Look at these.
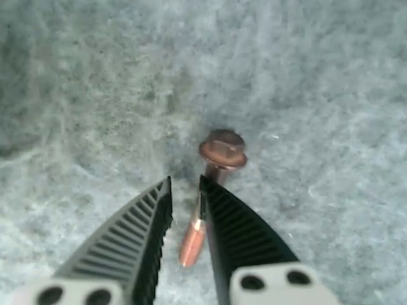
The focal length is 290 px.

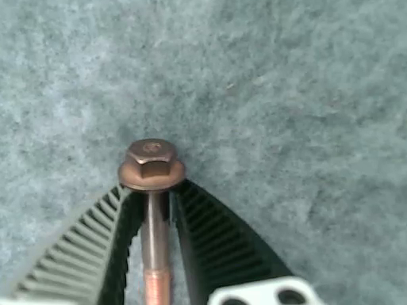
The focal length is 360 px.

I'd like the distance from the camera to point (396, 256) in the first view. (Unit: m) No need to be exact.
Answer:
approximately 0.15 m
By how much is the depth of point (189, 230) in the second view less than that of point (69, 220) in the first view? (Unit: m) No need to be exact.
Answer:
0.05 m
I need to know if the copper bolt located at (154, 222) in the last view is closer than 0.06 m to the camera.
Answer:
no
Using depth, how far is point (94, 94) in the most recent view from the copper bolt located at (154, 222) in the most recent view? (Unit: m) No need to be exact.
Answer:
approximately 0.05 m
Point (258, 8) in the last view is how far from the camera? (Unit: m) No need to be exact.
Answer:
approximately 0.11 m
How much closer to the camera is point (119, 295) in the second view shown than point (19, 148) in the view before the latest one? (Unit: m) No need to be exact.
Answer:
0.04 m
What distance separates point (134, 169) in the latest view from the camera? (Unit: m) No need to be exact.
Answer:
approximately 0.11 m
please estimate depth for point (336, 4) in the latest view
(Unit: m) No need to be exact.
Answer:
approximately 0.11 m
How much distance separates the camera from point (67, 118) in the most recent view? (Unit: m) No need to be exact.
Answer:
approximately 0.12 m
